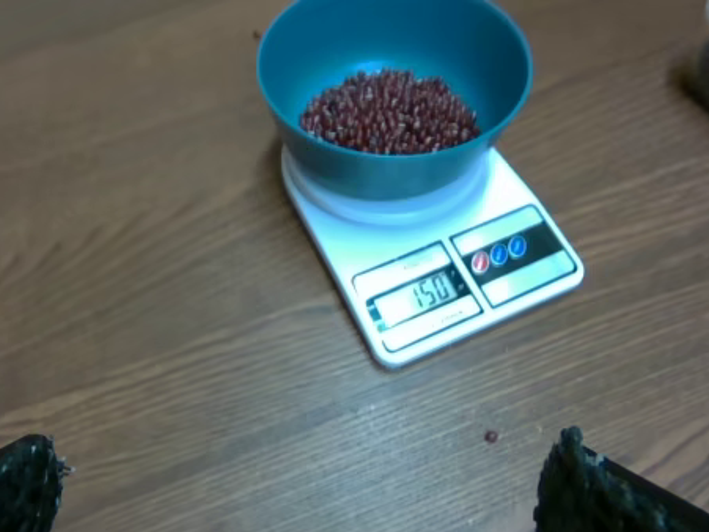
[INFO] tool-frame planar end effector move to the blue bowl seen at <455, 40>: 104 millimeters to the right and 69 millimeters up
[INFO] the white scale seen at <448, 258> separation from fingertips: 262 millimeters
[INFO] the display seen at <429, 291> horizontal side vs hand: right
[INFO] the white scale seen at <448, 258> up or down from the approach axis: down
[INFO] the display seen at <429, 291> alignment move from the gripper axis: 78 millimeters to the right and 76 millimeters down
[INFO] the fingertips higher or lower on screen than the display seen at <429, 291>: lower
